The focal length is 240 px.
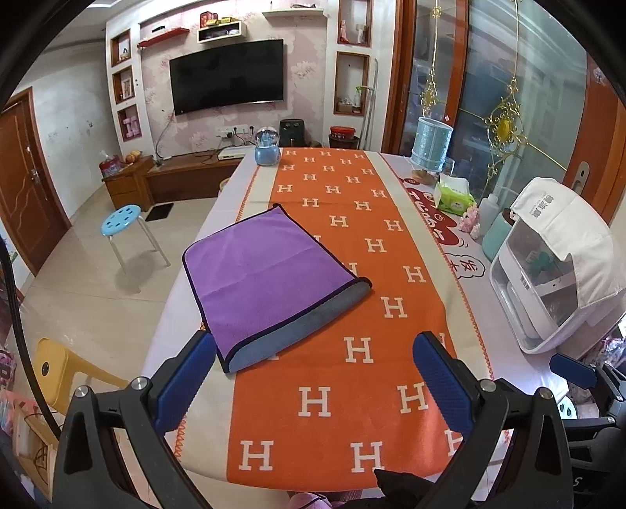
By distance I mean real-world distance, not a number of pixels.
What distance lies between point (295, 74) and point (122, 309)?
7.740 feet

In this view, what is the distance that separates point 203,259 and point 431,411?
1.747 feet

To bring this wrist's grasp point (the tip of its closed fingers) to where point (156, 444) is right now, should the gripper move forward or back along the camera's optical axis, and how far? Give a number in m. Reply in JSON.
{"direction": "back", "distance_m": 0.090}

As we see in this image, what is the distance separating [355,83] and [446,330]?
224.2 cm

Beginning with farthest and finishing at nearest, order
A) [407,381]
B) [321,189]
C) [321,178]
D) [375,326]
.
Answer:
[321,178]
[321,189]
[375,326]
[407,381]

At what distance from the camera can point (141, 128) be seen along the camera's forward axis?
5.789ft

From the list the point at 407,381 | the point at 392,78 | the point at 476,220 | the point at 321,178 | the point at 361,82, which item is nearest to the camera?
the point at 407,381

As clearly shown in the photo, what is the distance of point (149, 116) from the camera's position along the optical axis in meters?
1.745

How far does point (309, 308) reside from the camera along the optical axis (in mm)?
396

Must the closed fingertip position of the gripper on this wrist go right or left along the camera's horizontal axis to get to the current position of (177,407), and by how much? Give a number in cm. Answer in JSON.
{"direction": "left", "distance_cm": 4.9}

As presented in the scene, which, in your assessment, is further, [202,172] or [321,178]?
[202,172]

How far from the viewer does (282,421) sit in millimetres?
285

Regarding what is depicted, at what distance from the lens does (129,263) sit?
4.996 ft

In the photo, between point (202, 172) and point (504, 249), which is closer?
point (504, 249)

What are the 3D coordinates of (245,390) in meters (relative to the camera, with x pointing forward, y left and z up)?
(0.314, 0.097, -0.186)

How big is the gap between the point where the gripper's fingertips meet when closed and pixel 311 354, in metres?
0.256

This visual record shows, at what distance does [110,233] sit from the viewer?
1.043 m

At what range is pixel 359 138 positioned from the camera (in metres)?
1.879

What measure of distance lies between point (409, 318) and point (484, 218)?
0.436 meters

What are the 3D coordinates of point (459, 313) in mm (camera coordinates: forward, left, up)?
(416, -303, -99)

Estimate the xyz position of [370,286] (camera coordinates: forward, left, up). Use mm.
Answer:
(449, -112, -40)

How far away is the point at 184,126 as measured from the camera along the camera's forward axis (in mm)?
1925

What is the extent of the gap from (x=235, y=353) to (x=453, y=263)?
0.522 meters

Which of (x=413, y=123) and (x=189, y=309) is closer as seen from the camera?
(x=189, y=309)

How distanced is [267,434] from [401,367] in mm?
229

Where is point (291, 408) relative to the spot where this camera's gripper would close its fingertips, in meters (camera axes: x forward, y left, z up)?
(0.169, 0.028, -0.169)

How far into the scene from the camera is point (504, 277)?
0.443 metres
